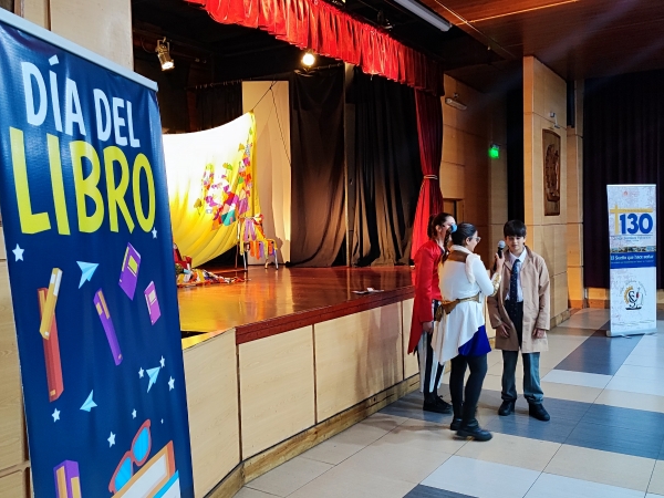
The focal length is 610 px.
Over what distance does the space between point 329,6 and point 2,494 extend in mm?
4341

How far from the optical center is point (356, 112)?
7.95 m

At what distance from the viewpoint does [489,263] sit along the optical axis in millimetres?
8932

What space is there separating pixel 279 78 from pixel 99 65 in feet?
22.4

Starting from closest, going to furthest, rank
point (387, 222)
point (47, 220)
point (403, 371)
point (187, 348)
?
1. point (47, 220)
2. point (187, 348)
3. point (403, 371)
4. point (387, 222)

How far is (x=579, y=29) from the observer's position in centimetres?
588

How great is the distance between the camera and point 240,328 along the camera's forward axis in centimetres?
302

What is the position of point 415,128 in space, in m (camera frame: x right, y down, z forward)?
(1.11, -1.59, 8.13)

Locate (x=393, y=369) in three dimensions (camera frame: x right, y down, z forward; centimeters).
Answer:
(44, 86, 437)

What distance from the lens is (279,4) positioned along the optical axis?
14.6ft

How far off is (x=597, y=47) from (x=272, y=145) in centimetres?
401

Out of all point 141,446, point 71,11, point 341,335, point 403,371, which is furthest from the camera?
point 403,371

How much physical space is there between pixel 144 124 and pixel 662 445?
3213mm

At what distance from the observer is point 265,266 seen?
8.05m

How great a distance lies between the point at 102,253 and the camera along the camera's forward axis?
4.42 feet

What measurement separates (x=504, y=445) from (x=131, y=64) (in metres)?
2.72

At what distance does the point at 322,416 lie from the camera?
3613 millimetres

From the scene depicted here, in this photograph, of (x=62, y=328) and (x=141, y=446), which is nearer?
(x=62, y=328)

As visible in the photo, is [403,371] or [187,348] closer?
[187,348]

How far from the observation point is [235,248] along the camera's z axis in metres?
8.06

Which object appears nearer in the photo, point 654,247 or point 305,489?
point 305,489

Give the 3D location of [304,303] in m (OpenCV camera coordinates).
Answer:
(-0.18, 0.36, 3.96)

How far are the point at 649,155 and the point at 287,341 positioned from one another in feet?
22.2
